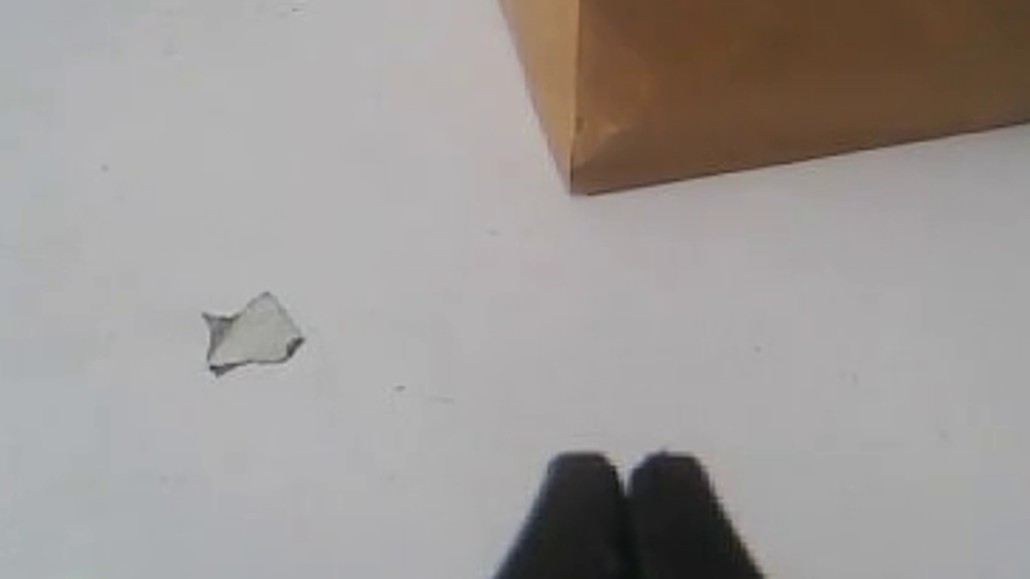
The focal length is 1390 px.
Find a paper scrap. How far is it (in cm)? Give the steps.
Pixel: (248, 336)
Endpoints: (207, 350), (293, 320)
Size in the image = sqrt((293 - 207)**2 + (350 - 320)**2) = 91 px
Actual size ~ 1.9 cm
Depth = focal length * actual size / size in the image = 1390 * 1.9 / 91 = 29.0 cm
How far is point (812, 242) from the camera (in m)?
0.333
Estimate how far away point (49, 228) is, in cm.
33.0
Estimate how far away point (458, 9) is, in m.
0.403
